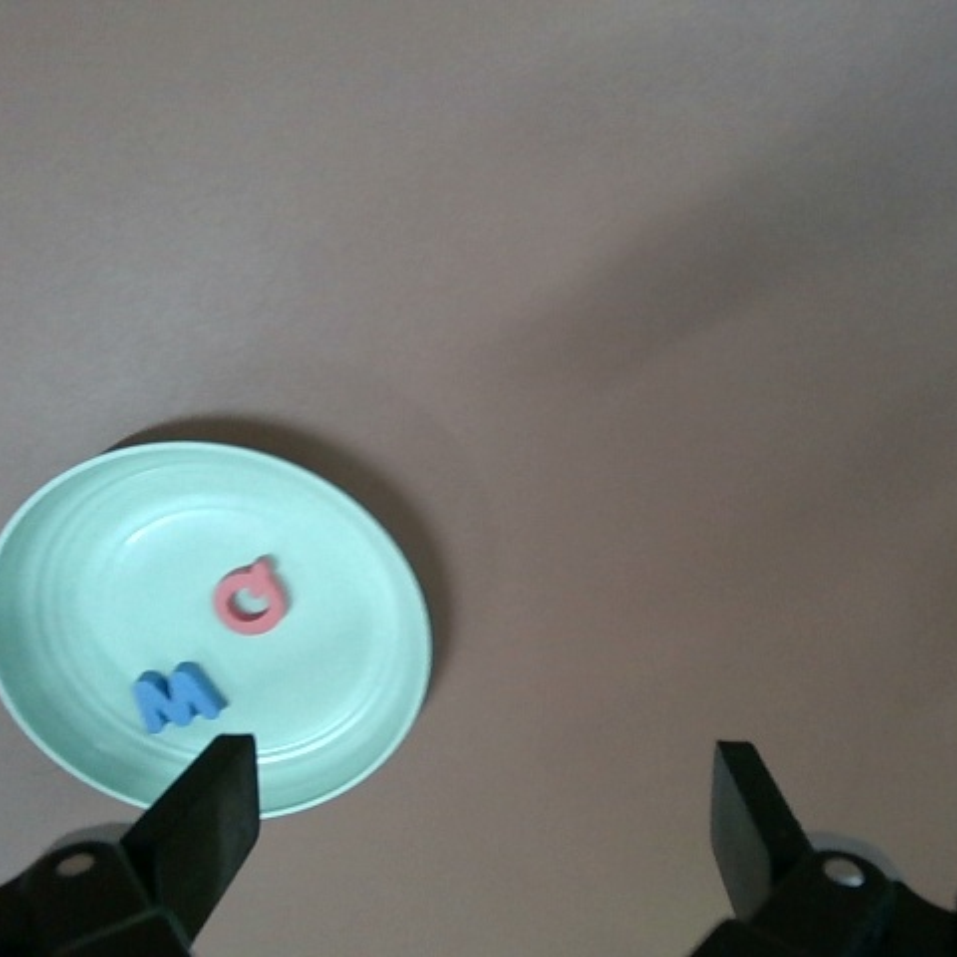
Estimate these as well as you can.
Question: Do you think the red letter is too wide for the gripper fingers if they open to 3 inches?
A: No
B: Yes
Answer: A

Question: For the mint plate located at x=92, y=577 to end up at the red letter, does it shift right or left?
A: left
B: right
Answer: B

